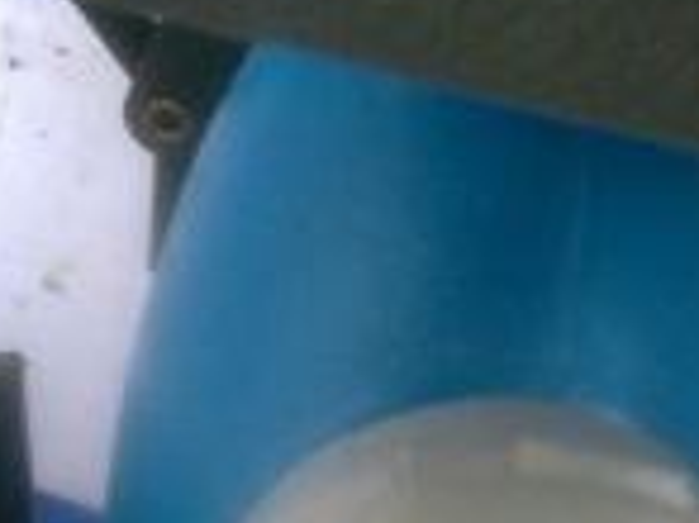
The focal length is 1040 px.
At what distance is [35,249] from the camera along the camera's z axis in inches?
14.10

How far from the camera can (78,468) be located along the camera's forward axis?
1.212 ft

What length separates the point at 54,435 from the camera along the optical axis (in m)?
0.368

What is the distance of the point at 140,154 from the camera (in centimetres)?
35.2

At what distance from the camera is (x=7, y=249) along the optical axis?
0.358 metres

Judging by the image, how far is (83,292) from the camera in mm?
360

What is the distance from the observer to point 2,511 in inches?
4.62

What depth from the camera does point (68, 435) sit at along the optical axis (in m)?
0.368

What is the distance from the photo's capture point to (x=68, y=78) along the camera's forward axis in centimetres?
34.9
